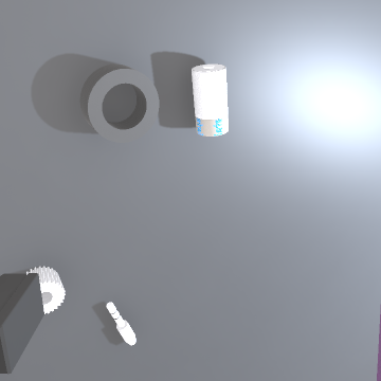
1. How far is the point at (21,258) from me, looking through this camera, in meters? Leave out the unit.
0.320
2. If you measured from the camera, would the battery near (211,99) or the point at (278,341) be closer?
battery near (211,99)
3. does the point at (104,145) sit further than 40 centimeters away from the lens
No
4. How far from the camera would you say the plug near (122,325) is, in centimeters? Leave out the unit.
38.2
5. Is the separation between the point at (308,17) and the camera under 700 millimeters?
Yes
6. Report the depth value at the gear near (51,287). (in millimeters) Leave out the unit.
317
